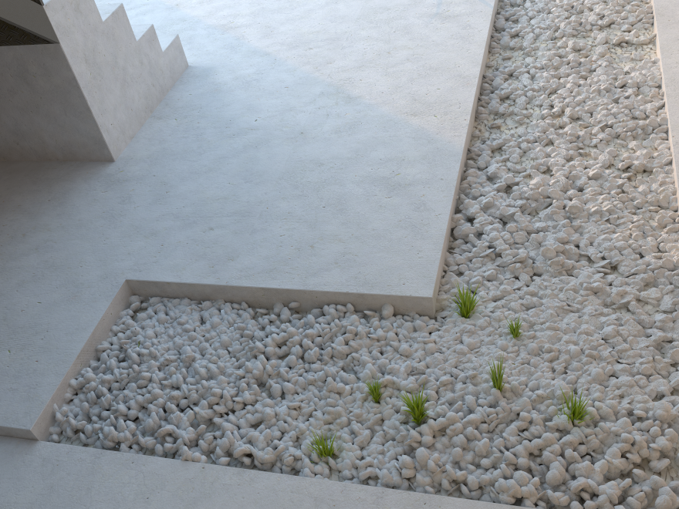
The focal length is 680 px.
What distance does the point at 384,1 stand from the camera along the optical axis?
4218 mm

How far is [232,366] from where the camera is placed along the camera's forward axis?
233 centimetres

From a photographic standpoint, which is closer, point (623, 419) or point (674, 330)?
point (623, 419)

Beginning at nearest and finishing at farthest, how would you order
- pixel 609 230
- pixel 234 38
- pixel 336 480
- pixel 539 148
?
pixel 336 480
pixel 609 230
pixel 539 148
pixel 234 38

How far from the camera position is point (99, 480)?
2.03 meters

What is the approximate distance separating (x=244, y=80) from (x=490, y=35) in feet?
4.42

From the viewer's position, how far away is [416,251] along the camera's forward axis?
251 cm

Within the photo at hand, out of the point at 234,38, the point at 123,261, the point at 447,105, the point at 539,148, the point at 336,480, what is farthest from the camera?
the point at 234,38

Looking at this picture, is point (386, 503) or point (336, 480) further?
point (336, 480)

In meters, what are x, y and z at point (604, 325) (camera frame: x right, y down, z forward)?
(0.87, 0.23, 2.21)

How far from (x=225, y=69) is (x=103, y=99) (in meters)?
0.85

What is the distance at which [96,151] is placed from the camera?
10.9 feet

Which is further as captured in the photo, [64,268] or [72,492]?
[64,268]

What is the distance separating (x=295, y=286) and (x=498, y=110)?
1.46 m

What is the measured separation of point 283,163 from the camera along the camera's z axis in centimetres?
309

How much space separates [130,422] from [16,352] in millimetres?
573

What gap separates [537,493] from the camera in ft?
5.85

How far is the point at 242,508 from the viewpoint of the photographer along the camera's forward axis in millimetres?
1882

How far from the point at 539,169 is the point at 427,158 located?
0.48 metres

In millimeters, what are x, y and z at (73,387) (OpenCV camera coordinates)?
(-921, 460, 2332)

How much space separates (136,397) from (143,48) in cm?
202

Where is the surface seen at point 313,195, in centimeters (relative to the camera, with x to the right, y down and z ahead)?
(-11, -24, 287)

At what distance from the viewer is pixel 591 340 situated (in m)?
2.15
